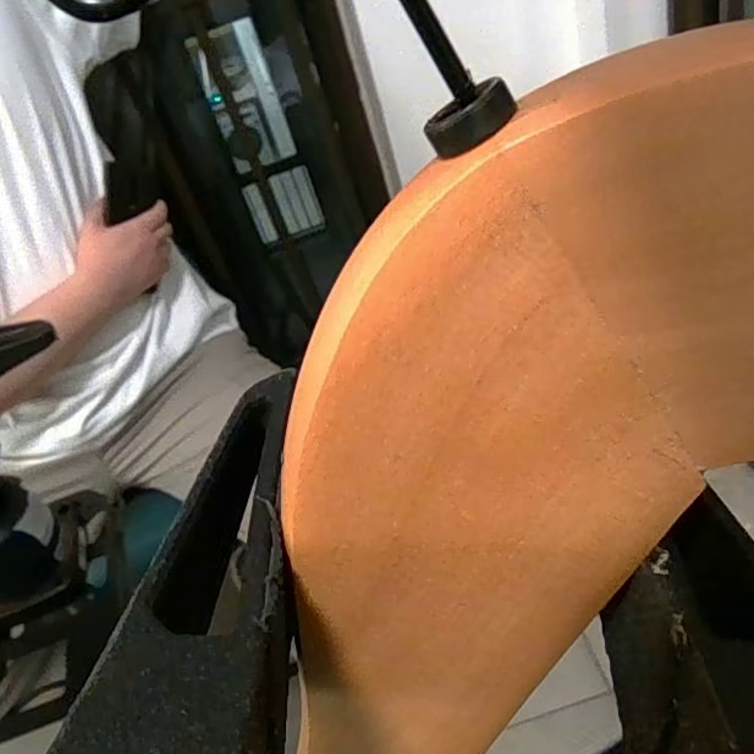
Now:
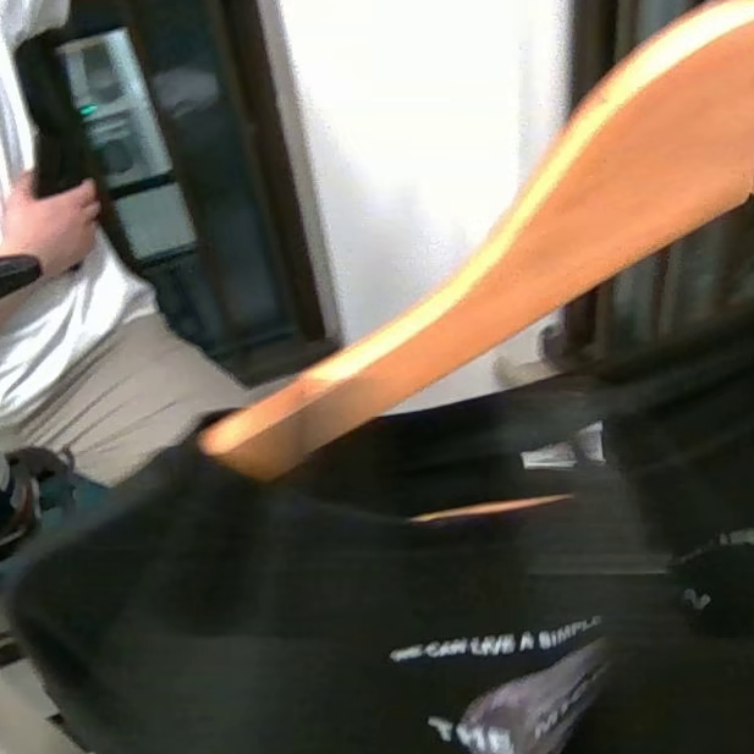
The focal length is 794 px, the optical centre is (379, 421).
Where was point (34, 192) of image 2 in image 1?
[105, 220]
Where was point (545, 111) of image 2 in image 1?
hidden
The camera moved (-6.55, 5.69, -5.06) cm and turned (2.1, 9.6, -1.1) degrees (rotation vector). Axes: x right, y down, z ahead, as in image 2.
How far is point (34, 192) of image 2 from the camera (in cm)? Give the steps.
Same point in image 1: (105, 220)
Lens distortion: small
Corrected for the turn = (105, 220) rotated by (-2.1, -9.6, 1.1) degrees = (-47, 230)
Parallax in x = -47 - 34 = -81 px
Pixels from centre = -47 - 379 = -426 px
Depth = (focal length * move right - pixels from centre * move ahead) / parallax = (794 * (-6.55) - (-426) * (-5.06)) / (-81) = (-5200.7 - 2155.56) / (-81) = -7356.26 / (-81) = 90.8 cm
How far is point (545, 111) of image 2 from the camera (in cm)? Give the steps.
Same point in image 1: hidden, so can't triangulate
Depth by eye ≈ 128.9 cm
